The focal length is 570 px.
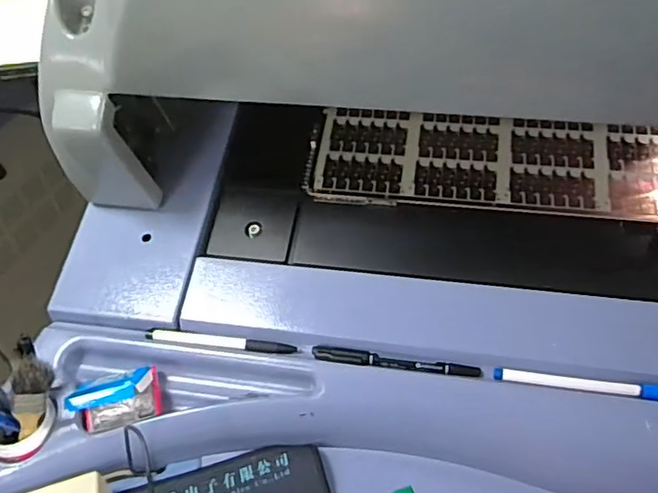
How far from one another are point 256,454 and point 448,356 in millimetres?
183

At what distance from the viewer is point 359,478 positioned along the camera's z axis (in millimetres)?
469

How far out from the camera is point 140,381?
0.465 metres

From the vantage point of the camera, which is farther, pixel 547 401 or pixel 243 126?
pixel 243 126

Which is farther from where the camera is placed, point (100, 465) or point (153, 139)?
point (153, 139)

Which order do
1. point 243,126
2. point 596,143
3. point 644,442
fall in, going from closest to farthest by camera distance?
point 644,442
point 596,143
point 243,126

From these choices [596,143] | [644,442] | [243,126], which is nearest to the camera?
[644,442]

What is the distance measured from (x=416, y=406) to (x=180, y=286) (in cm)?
23.7

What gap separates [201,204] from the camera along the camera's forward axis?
56.5 cm

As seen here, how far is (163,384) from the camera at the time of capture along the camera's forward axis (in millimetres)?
509

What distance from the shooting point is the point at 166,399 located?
501mm

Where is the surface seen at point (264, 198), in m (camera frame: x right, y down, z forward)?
(-0.063, -0.047, 0.561)

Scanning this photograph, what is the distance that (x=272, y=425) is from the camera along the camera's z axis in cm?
48.3

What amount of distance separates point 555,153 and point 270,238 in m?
0.283

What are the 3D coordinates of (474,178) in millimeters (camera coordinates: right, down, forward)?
(138, -65, 537)

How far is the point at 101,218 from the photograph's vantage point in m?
0.570

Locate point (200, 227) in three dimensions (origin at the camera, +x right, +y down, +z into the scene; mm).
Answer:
(-123, -18, 553)

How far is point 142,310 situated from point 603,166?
1.465 ft

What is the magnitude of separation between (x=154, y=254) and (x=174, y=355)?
10.0 cm

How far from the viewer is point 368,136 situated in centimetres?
57.5

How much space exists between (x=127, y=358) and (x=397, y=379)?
9.50 inches

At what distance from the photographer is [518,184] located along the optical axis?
52.9cm

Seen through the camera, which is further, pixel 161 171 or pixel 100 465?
pixel 161 171
